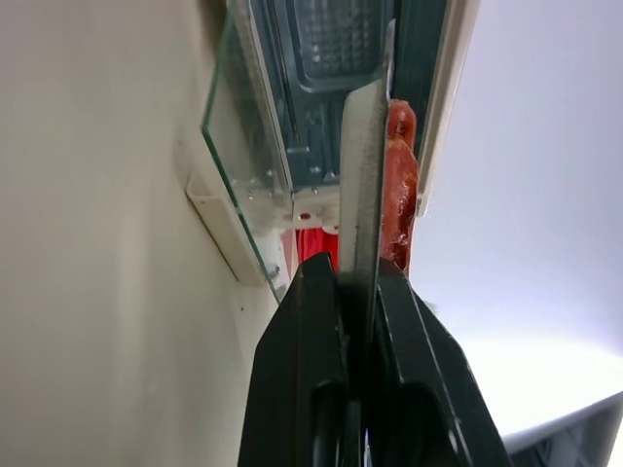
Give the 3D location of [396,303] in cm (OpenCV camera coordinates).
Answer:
(1.5, 1.2, 6.8)

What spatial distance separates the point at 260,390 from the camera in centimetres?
6.0

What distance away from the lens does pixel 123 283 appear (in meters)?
0.16

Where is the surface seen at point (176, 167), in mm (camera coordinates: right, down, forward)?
(-71, -36, 202)

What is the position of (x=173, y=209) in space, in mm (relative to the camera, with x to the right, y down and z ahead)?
(-72, -13, 202)

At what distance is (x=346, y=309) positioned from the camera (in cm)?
7.1

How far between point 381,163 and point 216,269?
214 mm

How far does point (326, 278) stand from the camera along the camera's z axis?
75mm

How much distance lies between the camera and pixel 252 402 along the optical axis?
0.06 metres

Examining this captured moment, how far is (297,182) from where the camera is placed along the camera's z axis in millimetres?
456

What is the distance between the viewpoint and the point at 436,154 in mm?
350

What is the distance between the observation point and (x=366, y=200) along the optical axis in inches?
2.74

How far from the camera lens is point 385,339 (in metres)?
0.06
